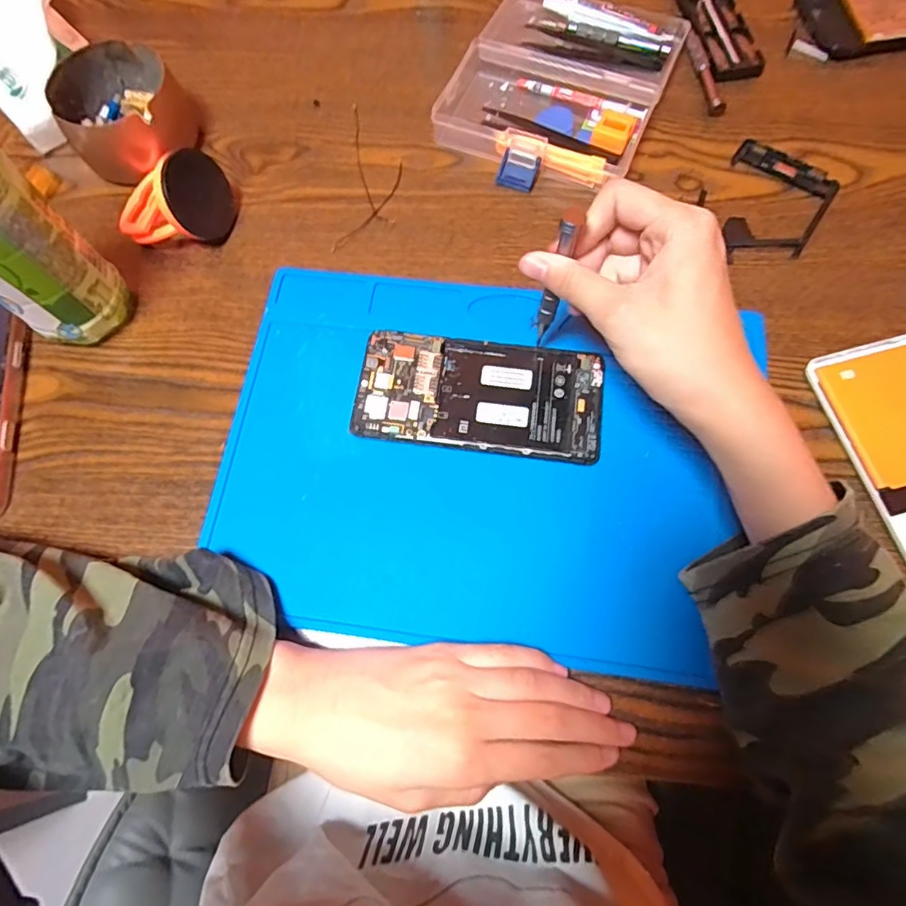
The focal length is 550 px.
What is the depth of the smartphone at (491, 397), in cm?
33.8
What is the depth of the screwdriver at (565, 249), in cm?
29.1
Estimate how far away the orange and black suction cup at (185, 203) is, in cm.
36.7
